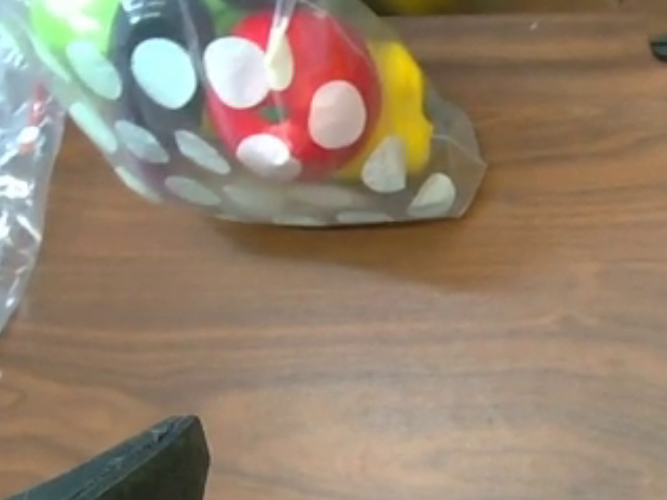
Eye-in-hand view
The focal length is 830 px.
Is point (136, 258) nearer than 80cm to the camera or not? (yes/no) yes
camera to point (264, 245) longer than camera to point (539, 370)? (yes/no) yes
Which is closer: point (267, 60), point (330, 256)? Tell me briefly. Between point (267, 60) and point (330, 256), the lens is nearest to point (267, 60).
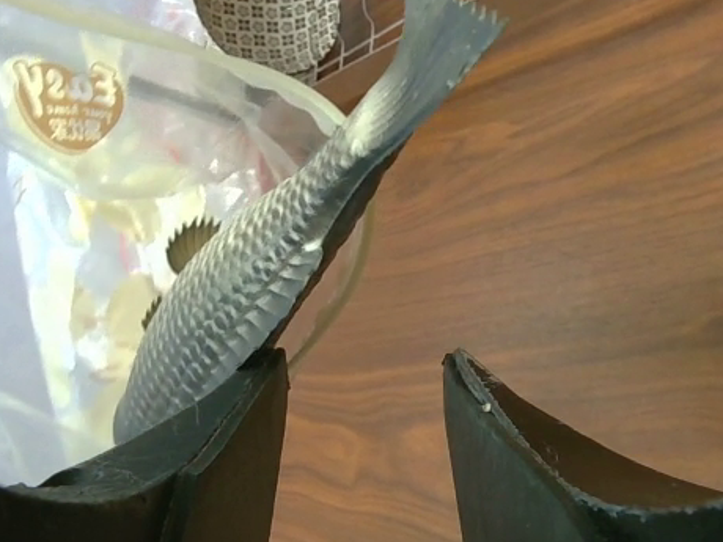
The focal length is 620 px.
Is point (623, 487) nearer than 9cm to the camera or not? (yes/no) yes
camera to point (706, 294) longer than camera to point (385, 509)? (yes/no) no
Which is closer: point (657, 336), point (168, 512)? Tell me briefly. Between point (657, 336) and point (168, 512), the lens is nearest to point (168, 512).
